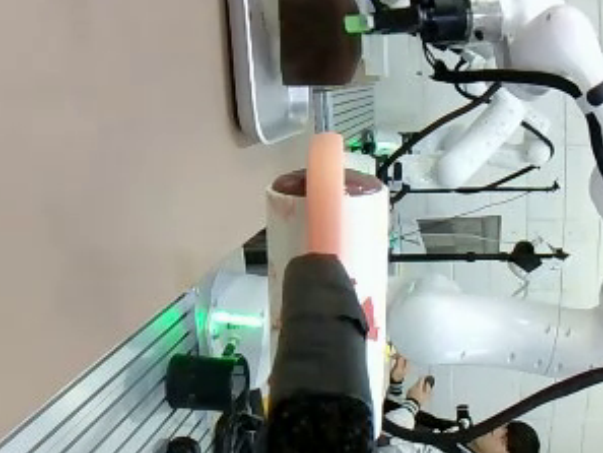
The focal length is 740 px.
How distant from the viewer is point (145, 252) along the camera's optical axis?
0.629 metres

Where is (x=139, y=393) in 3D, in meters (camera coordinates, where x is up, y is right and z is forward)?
(-0.212, -0.208, 0.913)

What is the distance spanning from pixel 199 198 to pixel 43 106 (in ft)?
0.945

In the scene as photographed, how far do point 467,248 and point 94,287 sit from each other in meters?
2.571

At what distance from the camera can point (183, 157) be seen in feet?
2.329

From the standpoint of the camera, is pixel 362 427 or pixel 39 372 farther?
pixel 39 372

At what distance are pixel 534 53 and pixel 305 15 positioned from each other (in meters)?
0.323

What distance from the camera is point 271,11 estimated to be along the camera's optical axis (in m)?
0.987

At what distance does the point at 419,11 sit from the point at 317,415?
3.082 feet

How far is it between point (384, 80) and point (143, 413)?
3087 millimetres

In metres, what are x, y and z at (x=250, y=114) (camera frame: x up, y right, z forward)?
(0.129, -0.057, 0.840)

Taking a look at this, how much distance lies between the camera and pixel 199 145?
2.455 ft

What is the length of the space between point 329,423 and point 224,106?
72.3cm

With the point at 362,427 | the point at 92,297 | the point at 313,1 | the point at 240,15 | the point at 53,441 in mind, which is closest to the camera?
the point at 362,427

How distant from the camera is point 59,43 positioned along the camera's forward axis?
1.617ft

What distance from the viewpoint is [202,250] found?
754 millimetres

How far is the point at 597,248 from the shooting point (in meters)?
3.853

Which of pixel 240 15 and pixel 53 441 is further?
pixel 240 15

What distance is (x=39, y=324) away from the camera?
46.6 centimetres

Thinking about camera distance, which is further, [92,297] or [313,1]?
[313,1]

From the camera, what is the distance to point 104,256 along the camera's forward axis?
55.5 cm

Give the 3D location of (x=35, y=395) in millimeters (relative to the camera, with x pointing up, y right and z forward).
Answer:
(-110, -176, 457)

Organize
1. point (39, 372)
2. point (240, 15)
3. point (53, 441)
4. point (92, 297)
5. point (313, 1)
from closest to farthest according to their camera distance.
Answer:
point (39, 372) → point (92, 297) → point (53, 441) → point (240, 15) → point (313, 1)
